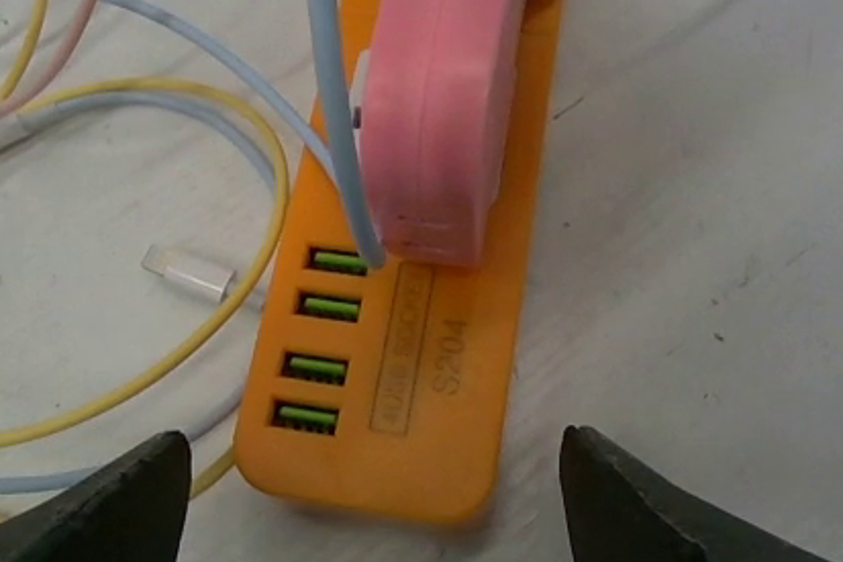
- Facing the camera, which way do I nudge the loose white connector at column 188, row 270 so it gets nearer the pink plug at column 452, row 43, my right or left?
= left
- Reading the photo row by row from the top, which of the orange socket strip at column 452, row 413 or the loose white connector at column 188, row 270 would you reach first?
= the loose white connector
- If only the right half of the picture were blacked out, would the loose white connector at column 188, row 270 be mostly blacked out too?
= no
- If the loose white connector at column 188, row 270 is ranked as more distant from the camera than the pink plug at column 452, row 43, is that ranking correct or wrong?
= correct
